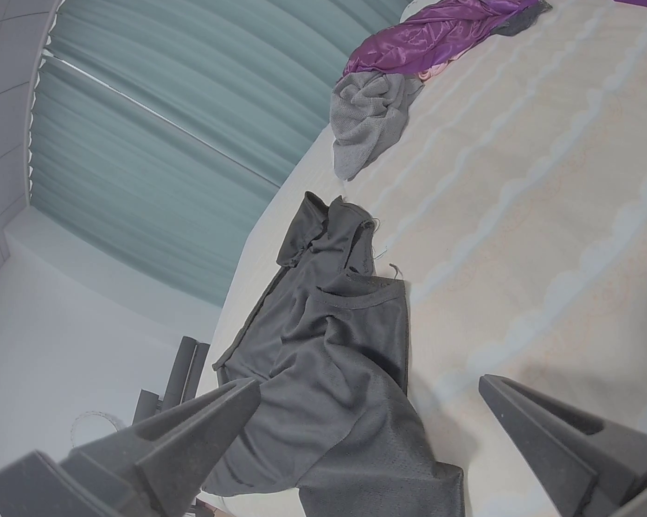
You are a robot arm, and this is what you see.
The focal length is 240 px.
Question: What's the distance from my viewpoint to pixel (522, 378) in metres? No need to be exact.
Answer: 0.1 meters

Question: distance camera pixel (200, 156)
Report lengths in metres. No need to be exact.
Answer: 1.6 meters

Question: distance from camera to pixel (150, 251) in metres? No need to be exact.
Answer: 2.2 meters

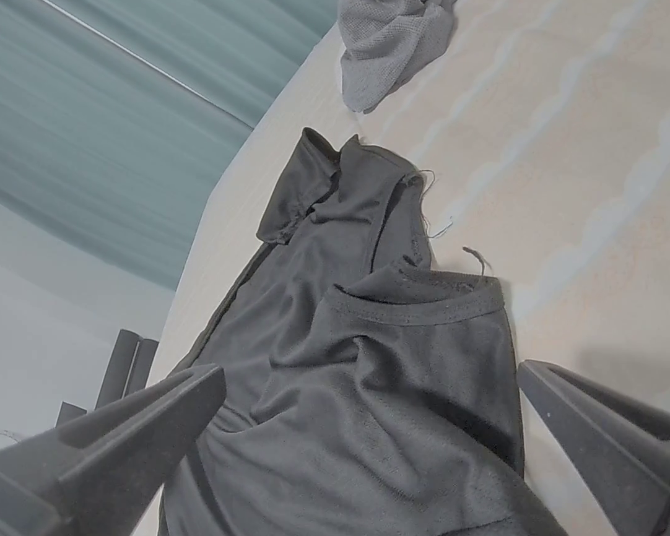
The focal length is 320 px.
Question: What's the distance from my viewpoint to pixel (207, 151) in metres? No need to be exact.
Answer: 1.7 meters

Question: distance camera pixel (280, 73)
Report lengths in metres. No need to be exact.
Answer: 1.4 meters

Question: distance from camera to pixel (143, 351) in metres? No need to be exact.
Answer: 2.2 meters

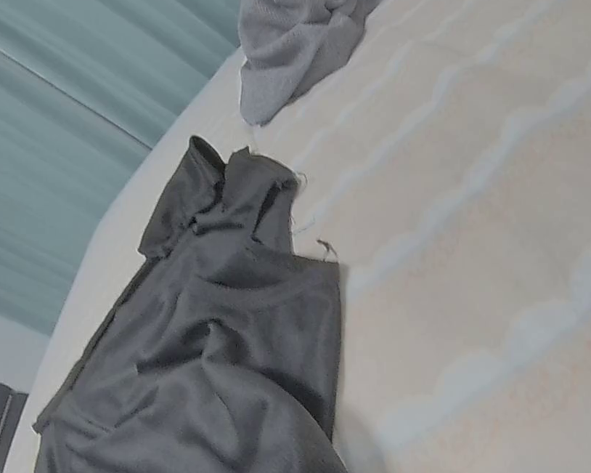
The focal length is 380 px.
Question: What's the distance from my viewpoint to pixel (304, 245) in metres? No need to be exact.
Answer: 0.2 meters

Question: distance camera pixel (33, 362)
Report lengths in metres. No need to be exact.
Answer: 2.1 meters

Question: distance from camera to pixel (467, 410) in metres? No need to be exact.
Answer: 0.1 meters

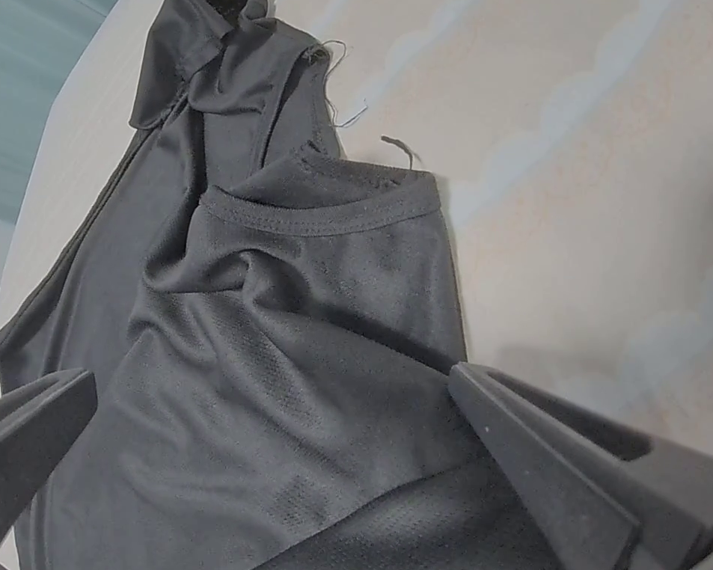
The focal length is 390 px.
Question: What's the distance from my viewpoint to pixel (183, 336) in metres? No need to be exact.
Answer: 0.2 meters

Question: distance from camera to pixel (584, 138) in metres? No need to be exact.
Answer: 0.1 meters

